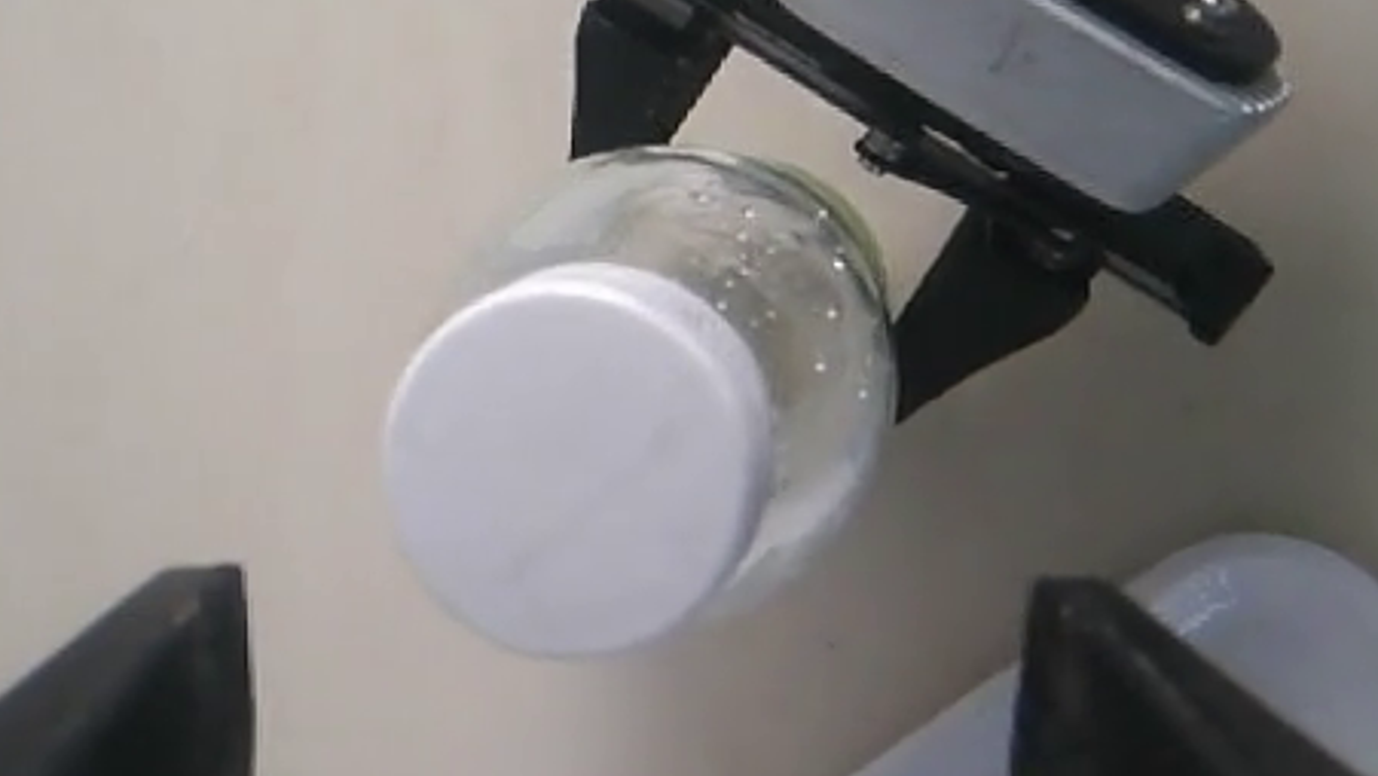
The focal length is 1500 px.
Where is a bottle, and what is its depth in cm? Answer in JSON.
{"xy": [643, 426], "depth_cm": 14.3}
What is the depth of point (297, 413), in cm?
40.7
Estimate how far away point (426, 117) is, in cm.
40.3
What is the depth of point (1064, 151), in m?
0.21
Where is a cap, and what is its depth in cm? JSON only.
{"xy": [582, 429], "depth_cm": 14.5}
